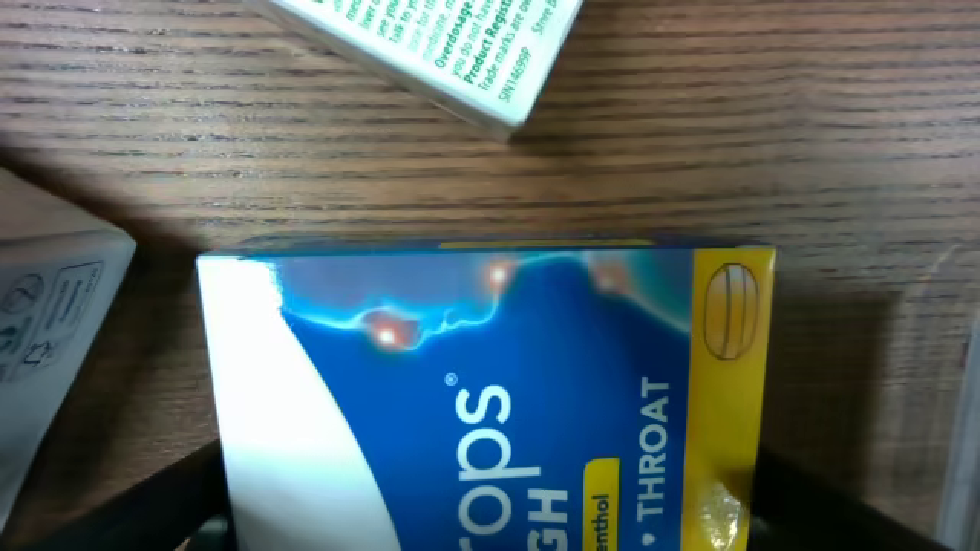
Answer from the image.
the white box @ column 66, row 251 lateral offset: 6.2 cm to the left
